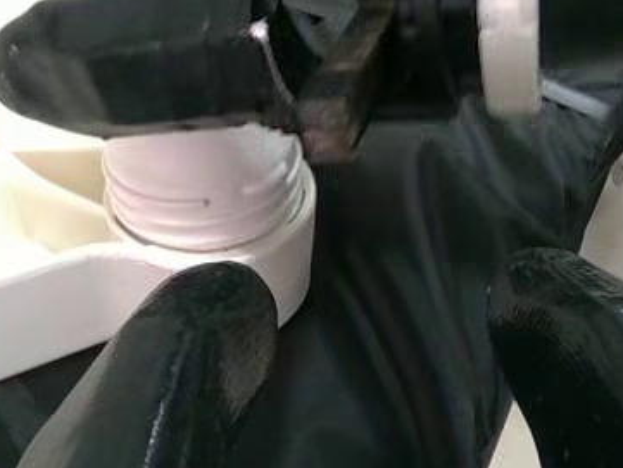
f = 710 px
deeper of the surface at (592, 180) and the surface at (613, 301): surface at (592, 180)
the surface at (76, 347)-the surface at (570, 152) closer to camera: surface at (76, 347)
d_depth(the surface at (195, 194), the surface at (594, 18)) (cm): 4
